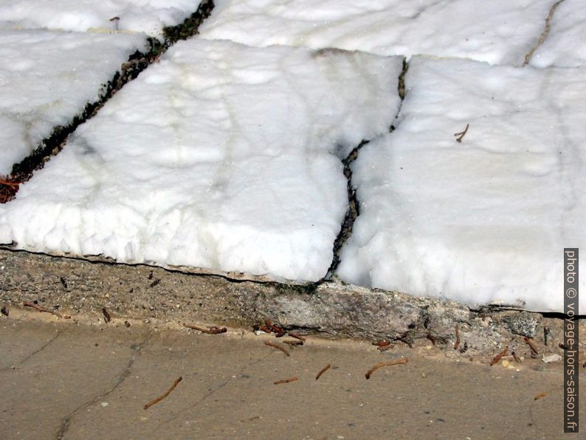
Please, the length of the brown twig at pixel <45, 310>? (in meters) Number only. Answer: 0.046
